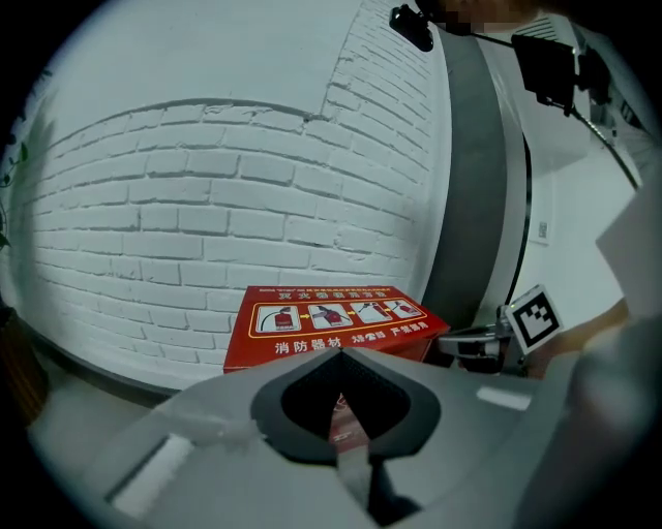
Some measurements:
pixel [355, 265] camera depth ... 42.3cm.
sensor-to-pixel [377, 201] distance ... 39.4cm.
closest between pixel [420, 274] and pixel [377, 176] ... Pixel [377, 176].
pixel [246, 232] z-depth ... 30.8cm.
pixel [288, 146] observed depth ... 28.5cm.
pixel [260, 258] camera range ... 33.3cm.
